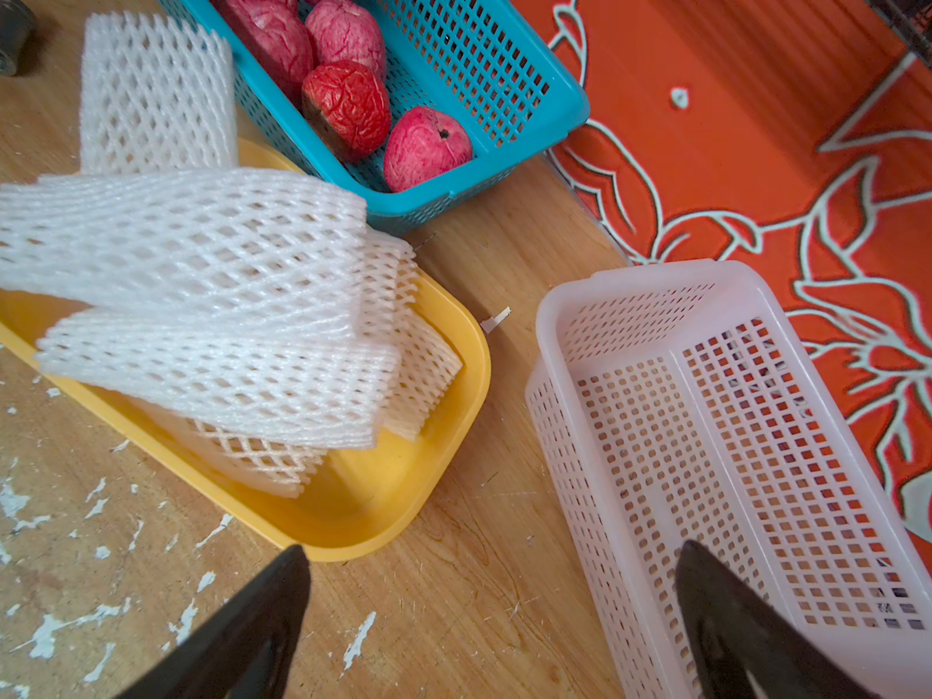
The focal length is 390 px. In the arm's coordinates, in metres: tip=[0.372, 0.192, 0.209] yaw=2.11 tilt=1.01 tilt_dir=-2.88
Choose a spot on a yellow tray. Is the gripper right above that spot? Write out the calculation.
Yellow tray: at (371, 528)
Where the gripper would land: (374, 561)
Gap right in the picture ≈ -0.010 m
Gap up in the picture ≈ 0.016 m
Picture right, in the arm's axes = (cos(yaw), sin(yaw)) = (cos(2.11), sin(2.11)) = (-0.513, 0.858)
Picture up, in the arm's axes = (-sin(yaw), cos(yaw)) = (-0.858, -0.513)
Move = gap right × picture right + gap up × picture up = -0.010 × (-0.513, 0.858) + 0.016 × (-0.858, -0.513) = (-0.009, -0.017) m
New position = tip + move = (0.372, 0.192) + (-0.009, -0.017) = (0.363, 0.175) m
Length of the move = √((-0.009)² + (-0.017)²) = 0.019 m
Lined up (within 0.02 m)? 0.019 < 0.02, so yes
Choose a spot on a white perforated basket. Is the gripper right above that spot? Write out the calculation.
White perforated basket: at (734, 423)
Where the gripper would land: (374, 561)
Gap right in the picture ≈ 0.331 m
Gap up in the picture ≈ 0.119 m
Picture right, in the arm's axes = (cos(yaw), sin(yaw)) = (cos(2.11), sin(2.11)) = (-0.513, 0.858)
Picture up, in the arm's axes = (-sin(yaw), cos(yaw)) = (-0.858, -0.513)
Move = gap right × picture right + gap up × picture up = 0.331 × (-0.513, 0.858) + 0.119 × (-0.858, -0.513) = (-0.272, 0.223) m
New position = tip + move = (0.372, 0.192) + (-0.272, 0.223) = (0.100, 0.415) m
Length of the move = √((-0.272)² + 0.223²) = 0.352 m
Lined up (within 0.02 m)? 0.352 ≥ 0.02, so no
